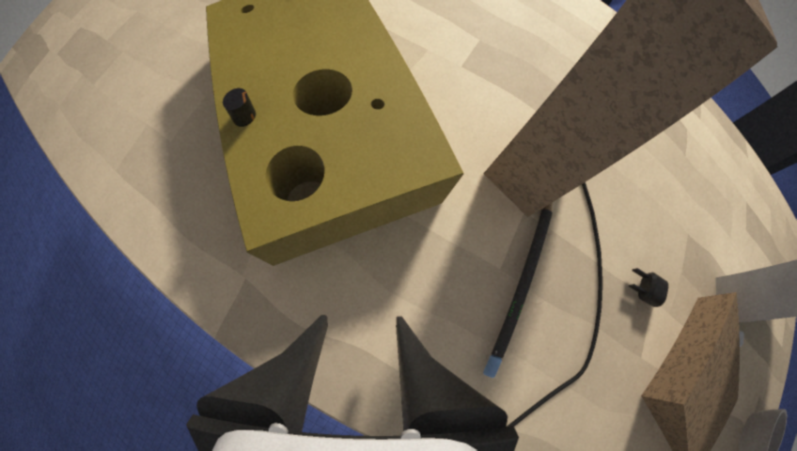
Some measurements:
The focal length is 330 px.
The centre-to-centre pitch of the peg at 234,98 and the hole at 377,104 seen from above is 7.1 cm.
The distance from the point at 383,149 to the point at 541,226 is 11.6 cm.
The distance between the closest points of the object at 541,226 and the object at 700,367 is 13.8 cm.
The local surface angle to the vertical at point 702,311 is 0°.
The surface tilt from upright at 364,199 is 90°.
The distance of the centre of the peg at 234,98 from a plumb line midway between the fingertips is 12.1 cm.
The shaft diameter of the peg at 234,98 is 1.3 cm.
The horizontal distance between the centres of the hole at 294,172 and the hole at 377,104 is 5.6 cm.
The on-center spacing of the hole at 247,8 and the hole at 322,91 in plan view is 10.0 cm.
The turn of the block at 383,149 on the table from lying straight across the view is 68°.
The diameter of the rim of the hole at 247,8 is 1.0 cm.
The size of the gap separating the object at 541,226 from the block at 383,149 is 6.4 cm.
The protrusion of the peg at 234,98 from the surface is 1.6 cm.
